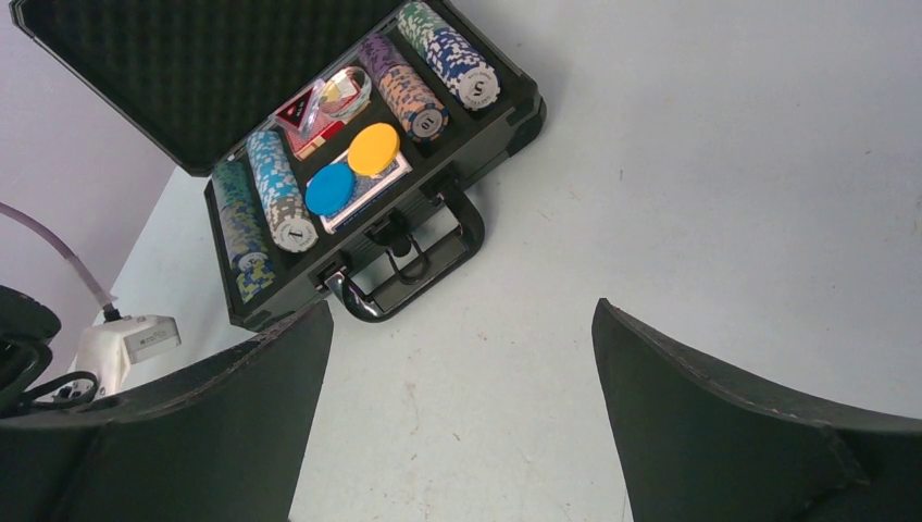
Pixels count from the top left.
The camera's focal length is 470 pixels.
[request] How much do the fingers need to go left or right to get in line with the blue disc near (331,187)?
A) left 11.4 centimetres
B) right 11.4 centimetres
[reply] A
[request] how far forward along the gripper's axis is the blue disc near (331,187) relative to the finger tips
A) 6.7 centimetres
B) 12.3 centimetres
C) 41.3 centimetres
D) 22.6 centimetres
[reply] D
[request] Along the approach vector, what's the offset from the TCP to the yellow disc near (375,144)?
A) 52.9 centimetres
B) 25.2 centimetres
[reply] B
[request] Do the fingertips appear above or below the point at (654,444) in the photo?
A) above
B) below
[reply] A
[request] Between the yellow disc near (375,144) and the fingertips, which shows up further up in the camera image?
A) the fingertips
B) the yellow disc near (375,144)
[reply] B
